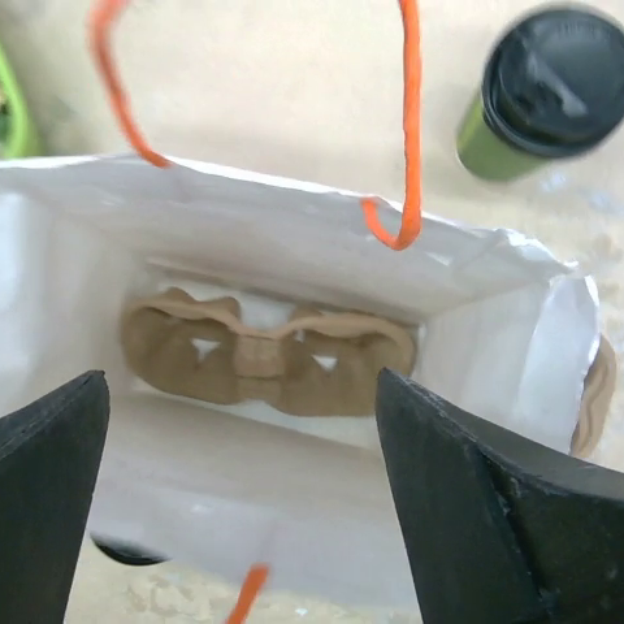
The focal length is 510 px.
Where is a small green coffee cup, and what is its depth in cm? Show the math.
Position in the image: (557, 90)
Edge pixels: (485, 71), (614, 128)
Size in the image = √((614 − 485)² + (128 − 71)²) = 141 px
Actual size ≈ 8.2 cm
Depth = focal length × actual size / size in the image = 510 × 8.2 / 141 = 29.7 cm
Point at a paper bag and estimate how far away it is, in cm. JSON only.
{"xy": [40, 247], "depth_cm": 23.1}
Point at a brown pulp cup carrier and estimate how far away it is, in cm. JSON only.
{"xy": [271, 367], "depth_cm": 38.3}
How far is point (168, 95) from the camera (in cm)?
45.0
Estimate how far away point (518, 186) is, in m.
0.41
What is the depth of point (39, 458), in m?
0.10
